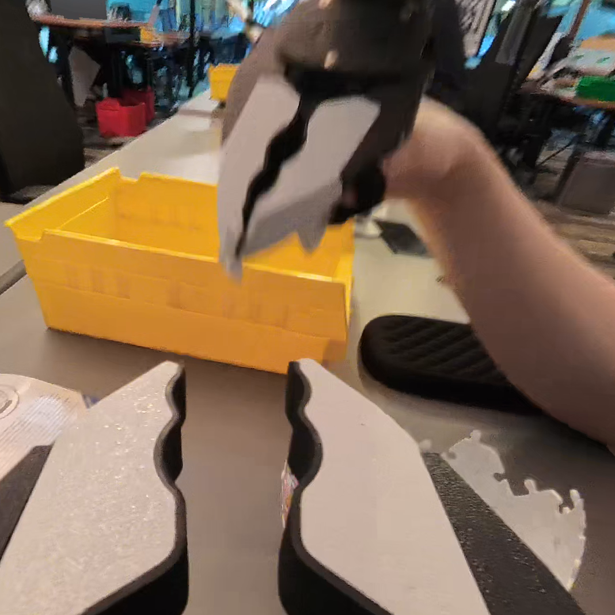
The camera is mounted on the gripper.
The range from the camera to the yellow bin at (185, 317) is 15.5 inches.
The range from the camera to point (107, 319) is 15.9 inches.
The range from the camera to point (193, 26) is 216.6 inches.
